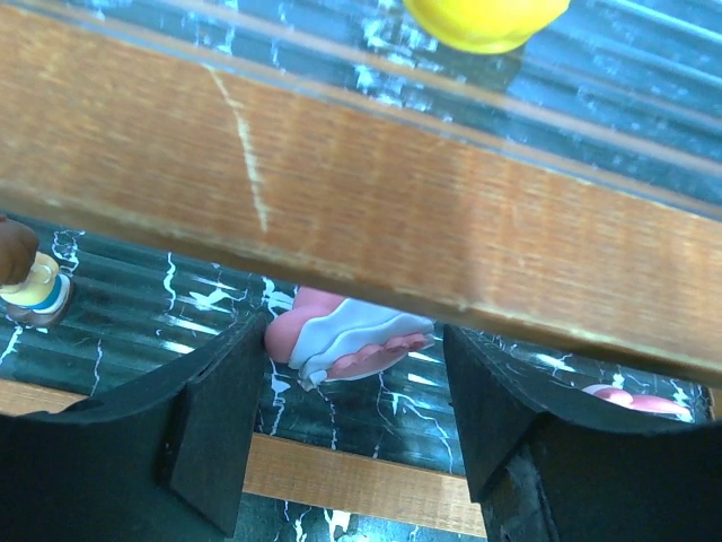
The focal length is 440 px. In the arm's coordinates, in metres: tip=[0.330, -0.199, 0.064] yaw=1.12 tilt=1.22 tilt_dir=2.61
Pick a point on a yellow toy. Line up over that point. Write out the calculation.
Yellow toy: pixel (485, 20)
Spot straight below the gripper: (356, 332)
Gap right in the image ~ -0.004 m
Gap up in the image ~ 0.018 m
Image right, in the arm's axes = (cos(yaw), sin(yaw)) = (cos(1.12), sin(1.12)) = (0.436, 0.900)
Image up, in the arm's axes = (-sin(yaw), cos(yaw)) = (-0.900, 0.436)
Move = gap right * image right + gap up * image up = -0.004 * (0.436, 0.900) + 0.018 * (-0.900, 0.436) = (-0.018, 0.004) m
New position = tip + move = (0.330, -0.199) + (-0.018, 0.004) = (0.312, -0.195) m
Distance to move = sqrt((-0.018)**2 + 0.004**2) = 0.018 m
Lined up to begin with (within 0.02 m)? 0.018 < 0.02, so yes
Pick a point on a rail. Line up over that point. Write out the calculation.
Rail: pixel (339, 181)
Spot straight below the gripper: (356, 332)
Gap right in the image ~ -0.023 m
Gap up in the image ~ -0.008 m (measured parallel to the ground, though from here the point appears above the landing spot)
Image right, in the arm's axes = (cos(yaw), sin(yaw)) = (cos(1.12), sin(1.12)) = (0.436, 0.900)
Image up, in the arm's axes = (-sin(yaw), cos(yaw)) = (-0.900, 0.436)
Move = gap right * image right + gap up * image up = -0.023 * (0.436, 0.900) + (-0.008) * (-0.900, 0.436) = (-0.003, -0.024) m
New position = tip + move = (0.330, -0.199) + (-0.003, -0.024) = (0.327, -0.223) m
Distance to move = sqrt((-0.003)**2 + (-0.024)**2) = 0.024 m
Lined up to begin with (within 0.02 m)? 0.024 >= 0.02, so no
